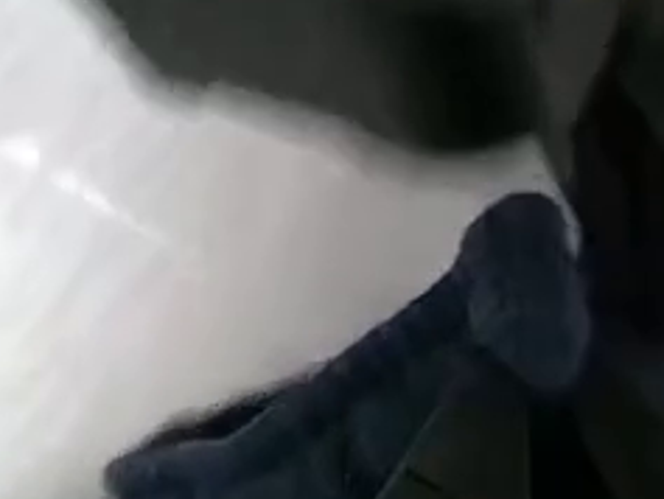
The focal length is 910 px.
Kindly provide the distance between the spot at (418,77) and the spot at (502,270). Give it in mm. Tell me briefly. approx 47 mm
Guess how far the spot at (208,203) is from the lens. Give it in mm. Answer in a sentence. That's 216 mm.
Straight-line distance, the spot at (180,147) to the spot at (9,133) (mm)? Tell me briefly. Roughly 44 mm.
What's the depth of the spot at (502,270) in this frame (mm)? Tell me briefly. Around 107 mm.
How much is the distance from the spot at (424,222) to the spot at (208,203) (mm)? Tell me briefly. 51 mm or so.
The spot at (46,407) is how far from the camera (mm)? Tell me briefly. Roughly 216 mm from the viewpoint.
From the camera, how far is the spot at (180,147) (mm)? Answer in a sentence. It's roughly 221 mm from the lens.
